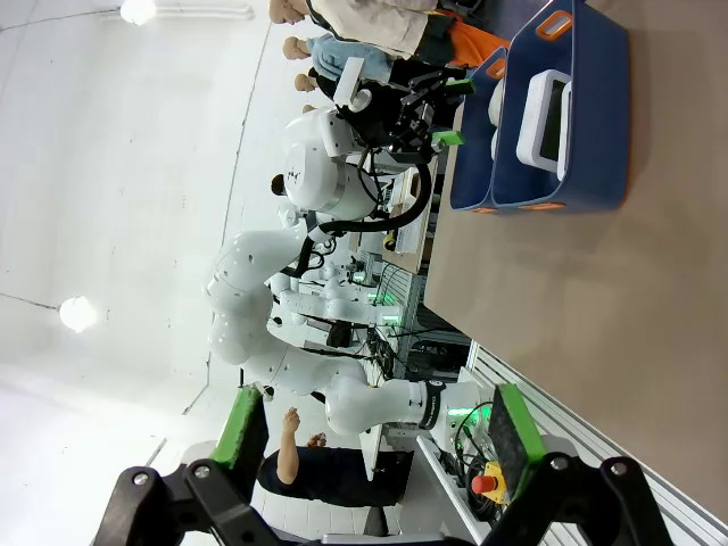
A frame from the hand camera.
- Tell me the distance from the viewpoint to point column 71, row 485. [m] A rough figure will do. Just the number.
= 2.1
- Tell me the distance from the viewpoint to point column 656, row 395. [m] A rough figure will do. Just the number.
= 0.3
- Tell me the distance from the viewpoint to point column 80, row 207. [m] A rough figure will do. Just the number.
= 3.7
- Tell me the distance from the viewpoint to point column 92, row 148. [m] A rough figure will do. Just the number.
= 3.6
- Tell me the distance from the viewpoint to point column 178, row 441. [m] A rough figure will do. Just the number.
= 3.1
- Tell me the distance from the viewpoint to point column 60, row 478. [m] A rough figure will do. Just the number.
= 2.1
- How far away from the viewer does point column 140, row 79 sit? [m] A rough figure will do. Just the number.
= 3.7
